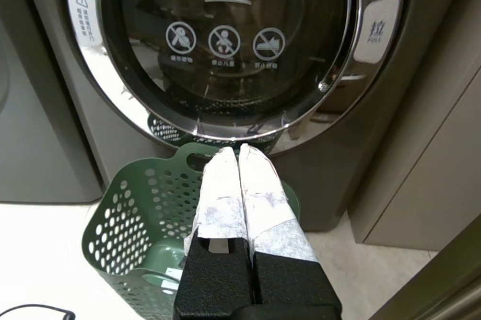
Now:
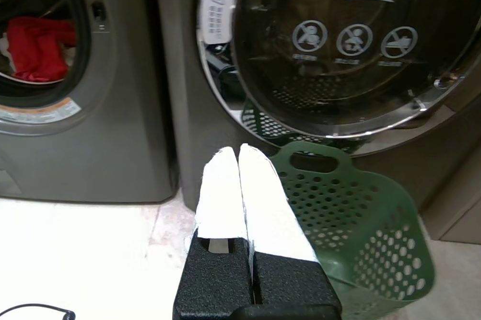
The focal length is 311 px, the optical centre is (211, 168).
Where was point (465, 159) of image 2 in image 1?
[375, 161]
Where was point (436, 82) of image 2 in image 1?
[320, 84]
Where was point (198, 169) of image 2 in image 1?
[113, 170]
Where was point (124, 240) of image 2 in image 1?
[49, 240]
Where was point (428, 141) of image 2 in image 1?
[326, 143]
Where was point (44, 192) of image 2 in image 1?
out of view
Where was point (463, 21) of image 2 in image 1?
[326, 24]
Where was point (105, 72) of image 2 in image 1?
[6, 74]
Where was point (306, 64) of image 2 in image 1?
[186, 66]
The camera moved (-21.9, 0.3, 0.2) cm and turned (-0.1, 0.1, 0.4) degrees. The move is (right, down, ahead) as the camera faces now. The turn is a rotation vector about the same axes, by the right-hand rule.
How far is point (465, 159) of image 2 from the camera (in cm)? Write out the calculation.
Match in image 1: (375, 161)
Lens distortion: too large to triangulate
Depth by eye ≈ 72.7 cm
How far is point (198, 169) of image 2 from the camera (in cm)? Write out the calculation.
Match in image 1: (113, 170)
Lens distortion: small
Corrected for the turn = (113, 170) rotated by (0.1, -0.1, -0.4) degrees = (112, 170)
Parallax in x = 112 - 198 = -86 px
Pixels from centre = 112 - 211 = -99 px
Depth = (focal length × move right - pixels from centre × move ahead) / parallax = (311 × (-21.9) - (-99) × 0.2) / (-86) = (-6810.9 - (-19.8)) / (-86) = -6791.1 / (-86) = 79.0 cm
